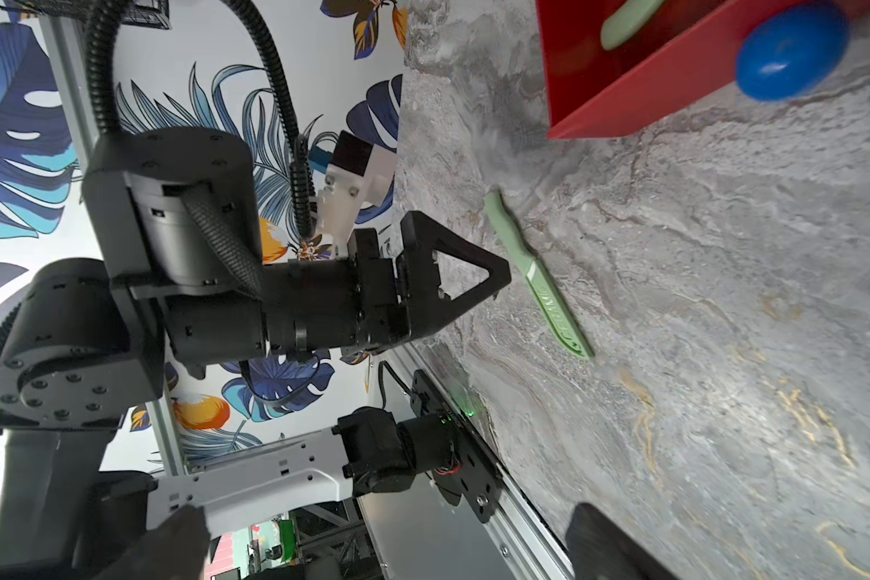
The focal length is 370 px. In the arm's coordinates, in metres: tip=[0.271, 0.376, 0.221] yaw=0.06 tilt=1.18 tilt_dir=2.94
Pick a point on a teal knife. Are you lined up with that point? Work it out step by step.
Teal knife: pixel (533, 271)
Spot straight below the gripper: (805, 390)
Gap right in the picture ≈ -0.172 m
Gap up in the picture ≈ 0.035 m
Picture right, in the arm's axes = (cos(yaw), sin(yaw)) = (cos(0.06), sin(0.06)) = (0.998, 0.060)
Picture up, in the arm's axes = (-sin(yaw), cos(yaw)) = (-0.060, 0.998)
Move = gap right × picture right + gap up × picture up = -0.172 × (0.998, 0.060) + 0.035 × (-0.060, 0.998) = (-0.174, 0.025) m
Goal = tip + move = (0.271, 0.376) + (-0.174, 0.025) = (0.097, 0.401) m
Length of the move = √((-0.174)² + 0.025²) = 0.176 m
Lined up (within 0.02 m)? 0.176 ≥ 0.02, so no
